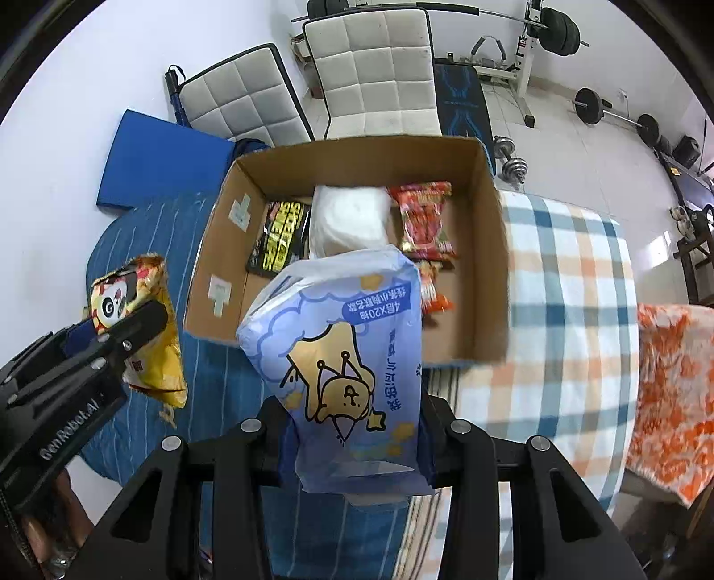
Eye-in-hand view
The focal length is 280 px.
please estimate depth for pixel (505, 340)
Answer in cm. Around 20.3 centimetres
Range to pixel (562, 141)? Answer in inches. Around 43.3 inches
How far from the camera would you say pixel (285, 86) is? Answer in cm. Around 61.5 centimetres
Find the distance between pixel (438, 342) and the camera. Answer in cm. Around 31.1 centimetres
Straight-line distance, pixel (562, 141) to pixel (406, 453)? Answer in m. Around 1.898 metres
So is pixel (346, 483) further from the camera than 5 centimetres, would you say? Yes
